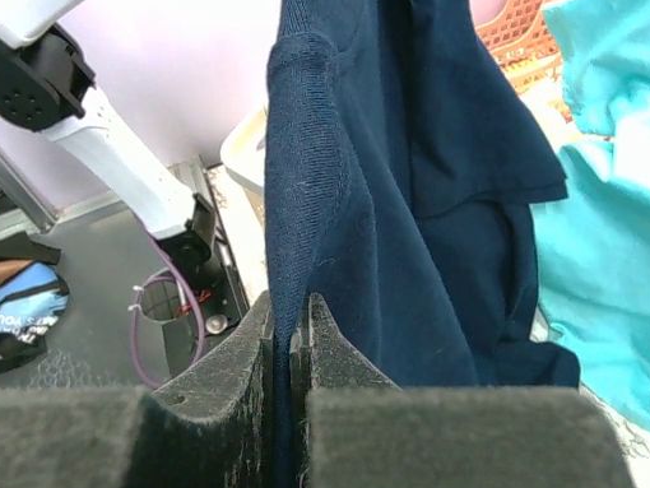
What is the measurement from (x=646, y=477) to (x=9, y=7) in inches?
29.08

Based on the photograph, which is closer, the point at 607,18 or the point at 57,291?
the point at 607,18

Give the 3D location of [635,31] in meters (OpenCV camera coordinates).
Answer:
(0.235, -0.161, 0.379)

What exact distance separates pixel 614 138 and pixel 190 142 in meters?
0.699

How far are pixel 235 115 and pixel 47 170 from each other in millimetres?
336

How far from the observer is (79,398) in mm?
34

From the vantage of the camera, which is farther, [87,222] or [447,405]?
[87,222]

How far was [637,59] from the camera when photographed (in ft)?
1.284

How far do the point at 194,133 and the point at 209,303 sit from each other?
13.54 inches

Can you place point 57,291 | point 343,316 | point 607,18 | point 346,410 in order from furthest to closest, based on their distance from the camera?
1. point 57,291
2. point 607,18
3. point 343,316
4. point 346,410

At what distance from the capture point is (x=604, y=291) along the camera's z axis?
20.99 inches

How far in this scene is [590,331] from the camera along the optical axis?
0.571 meters

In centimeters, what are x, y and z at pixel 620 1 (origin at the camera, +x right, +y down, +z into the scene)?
(22.2, -18.2, 37.5)

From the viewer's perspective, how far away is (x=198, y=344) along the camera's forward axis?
2.253ft

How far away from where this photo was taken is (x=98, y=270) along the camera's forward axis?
805 millimetres

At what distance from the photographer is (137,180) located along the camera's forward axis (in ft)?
1.837

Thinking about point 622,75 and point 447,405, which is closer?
point 447,405

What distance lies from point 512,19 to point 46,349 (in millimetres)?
968

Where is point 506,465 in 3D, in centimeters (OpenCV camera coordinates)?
(1.2, 1.4, 3.2)

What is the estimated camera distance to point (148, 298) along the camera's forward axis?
0.755 meters

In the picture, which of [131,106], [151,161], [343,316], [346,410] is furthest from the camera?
[131,106]

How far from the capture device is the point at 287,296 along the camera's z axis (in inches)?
4.71

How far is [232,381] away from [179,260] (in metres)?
0.612
